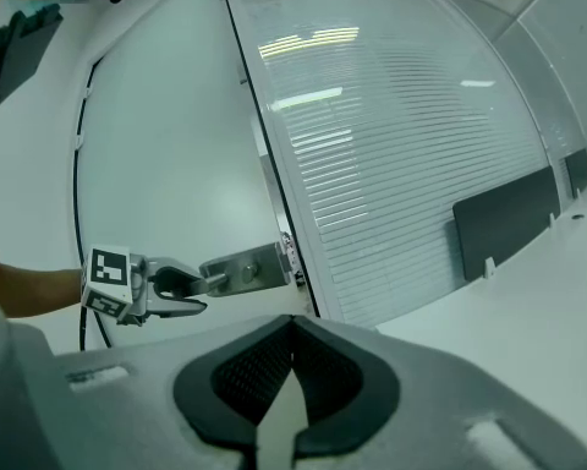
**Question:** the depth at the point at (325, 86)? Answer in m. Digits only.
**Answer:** 0.44

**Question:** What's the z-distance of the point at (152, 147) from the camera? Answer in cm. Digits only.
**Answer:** 48

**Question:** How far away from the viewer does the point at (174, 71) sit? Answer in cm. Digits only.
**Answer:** 46

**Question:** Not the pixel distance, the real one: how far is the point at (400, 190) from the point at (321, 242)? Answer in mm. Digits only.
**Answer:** 261

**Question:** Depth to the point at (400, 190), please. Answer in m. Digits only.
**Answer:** 0.45

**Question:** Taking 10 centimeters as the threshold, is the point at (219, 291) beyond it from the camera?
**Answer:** yes

